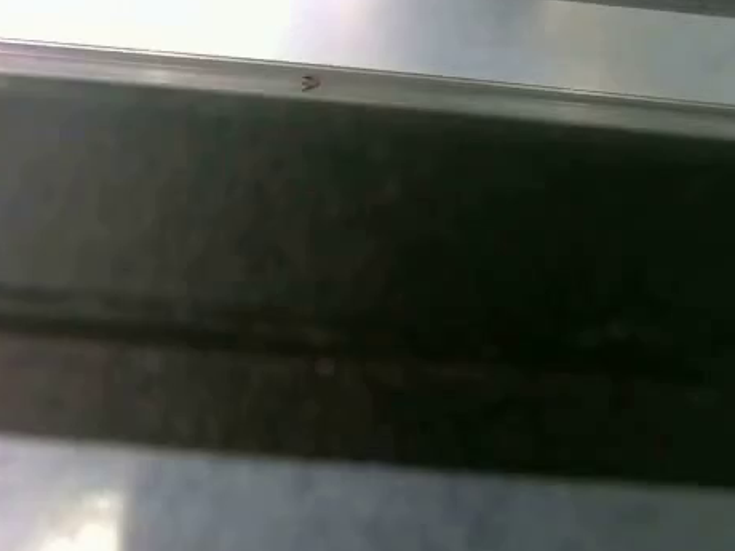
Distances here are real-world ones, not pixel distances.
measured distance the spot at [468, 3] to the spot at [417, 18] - 1.8 cm
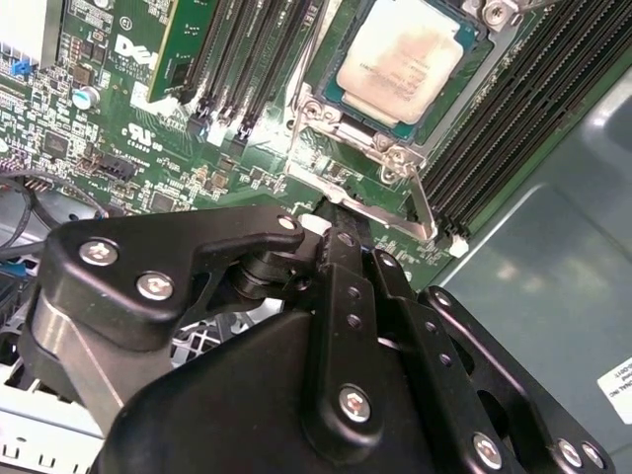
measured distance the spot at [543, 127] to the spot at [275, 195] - 13.5 cm
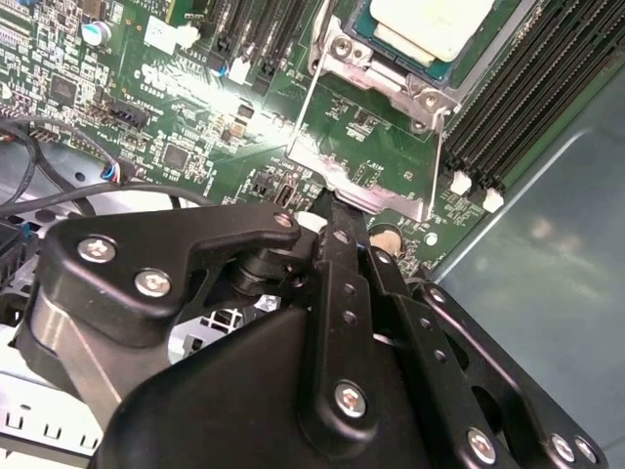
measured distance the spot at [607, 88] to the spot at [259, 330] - 19.2 cm
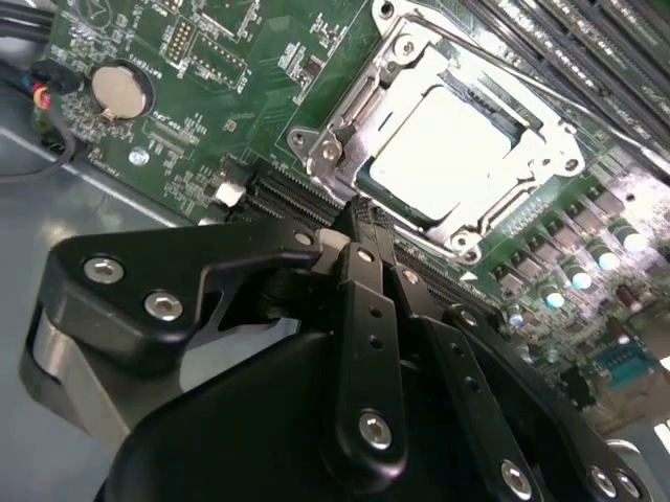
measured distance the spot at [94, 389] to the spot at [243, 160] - 12.3 cm
